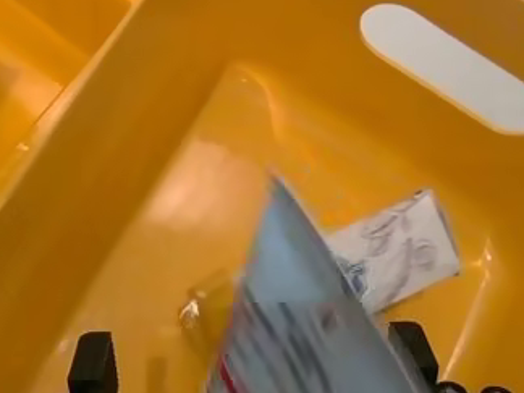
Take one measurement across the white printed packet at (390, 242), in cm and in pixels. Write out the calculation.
True span ≈ 3.3 cm
Opposite edges: (377, 211), (413, 293)
Apparent span = √((413 − 377)² + (293 − 211)²) = 90 px
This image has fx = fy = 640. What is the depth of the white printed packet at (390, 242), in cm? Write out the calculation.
Depth = focal length × true span / apparent span = 640 × 3.3 / 90 = 23.5 cm
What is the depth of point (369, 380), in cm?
15.0
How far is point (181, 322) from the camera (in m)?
0.263
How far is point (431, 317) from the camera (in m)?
0.279
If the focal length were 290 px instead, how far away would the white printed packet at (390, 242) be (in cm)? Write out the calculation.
Depth = focal length × true span / apparent span = 290 × 3.3 / 90 = 10.6 cm
